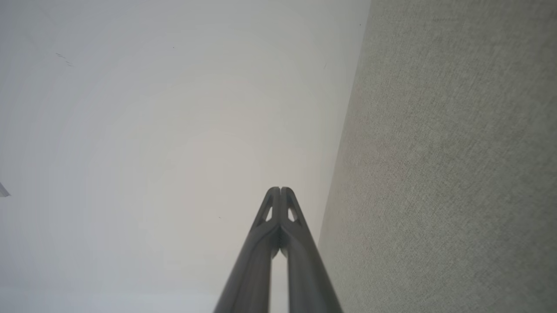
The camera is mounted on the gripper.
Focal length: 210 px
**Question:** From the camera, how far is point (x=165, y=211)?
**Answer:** approximately 62.6 cm

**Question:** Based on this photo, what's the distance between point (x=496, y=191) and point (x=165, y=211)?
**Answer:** approximately 69.6 cm

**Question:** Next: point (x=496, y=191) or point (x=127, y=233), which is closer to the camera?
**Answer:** point (x=496, y=191)

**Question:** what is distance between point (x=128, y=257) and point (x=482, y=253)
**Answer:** approximately 87.3 cm

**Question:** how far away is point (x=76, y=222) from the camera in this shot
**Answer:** approximately 61.2 cm

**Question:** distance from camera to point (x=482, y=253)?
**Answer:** approximately 12.5 cm

